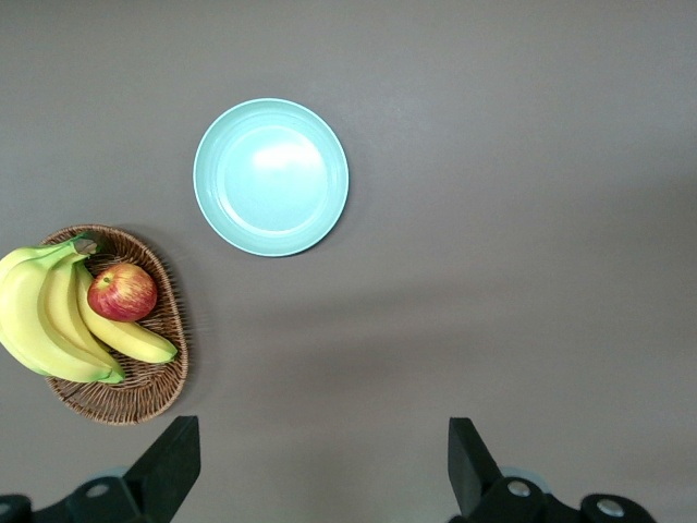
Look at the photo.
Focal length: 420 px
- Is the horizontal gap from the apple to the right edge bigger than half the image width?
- Yes.
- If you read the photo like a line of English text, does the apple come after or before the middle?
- Before.
